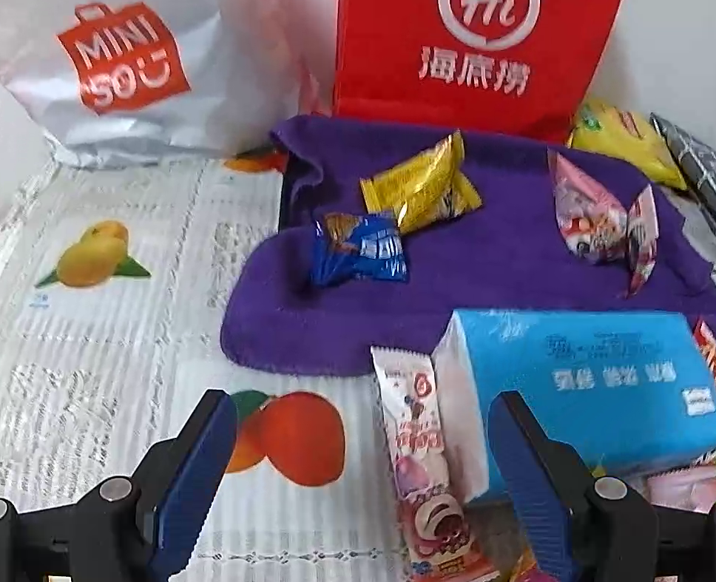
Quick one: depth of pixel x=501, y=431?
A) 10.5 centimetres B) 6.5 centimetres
A
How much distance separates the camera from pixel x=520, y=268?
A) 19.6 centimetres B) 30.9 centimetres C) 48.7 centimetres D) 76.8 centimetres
B
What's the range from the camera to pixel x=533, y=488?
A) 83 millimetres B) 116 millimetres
A
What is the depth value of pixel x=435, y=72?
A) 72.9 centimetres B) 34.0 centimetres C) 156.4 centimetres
B
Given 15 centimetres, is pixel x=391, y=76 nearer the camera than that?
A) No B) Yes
A
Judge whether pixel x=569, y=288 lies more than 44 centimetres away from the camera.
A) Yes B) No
B
